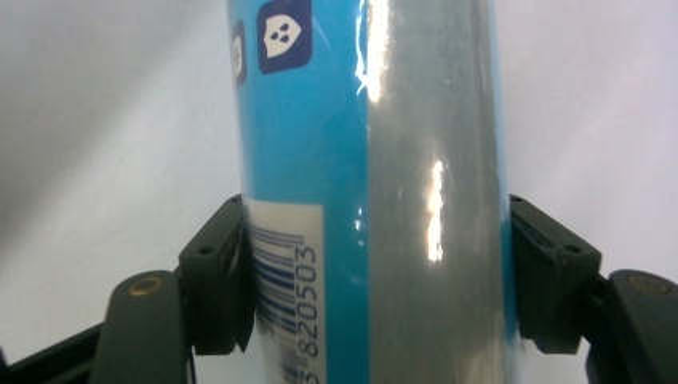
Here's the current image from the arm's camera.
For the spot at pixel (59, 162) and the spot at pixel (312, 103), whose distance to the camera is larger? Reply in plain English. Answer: That's the spot at pixel (59, 162).
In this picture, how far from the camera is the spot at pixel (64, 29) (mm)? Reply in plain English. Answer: About 102 mm.
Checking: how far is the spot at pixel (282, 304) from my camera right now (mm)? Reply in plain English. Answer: 68 mm or so.
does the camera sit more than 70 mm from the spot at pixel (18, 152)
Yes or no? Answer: Yes
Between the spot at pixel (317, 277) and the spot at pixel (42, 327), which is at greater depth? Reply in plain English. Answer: I think the spot at pixel (42, 327).
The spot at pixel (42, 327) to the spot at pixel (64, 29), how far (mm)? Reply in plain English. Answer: Just about 90 mm.
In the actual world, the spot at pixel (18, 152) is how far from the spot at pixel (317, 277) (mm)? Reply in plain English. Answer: It's about 103 mm.
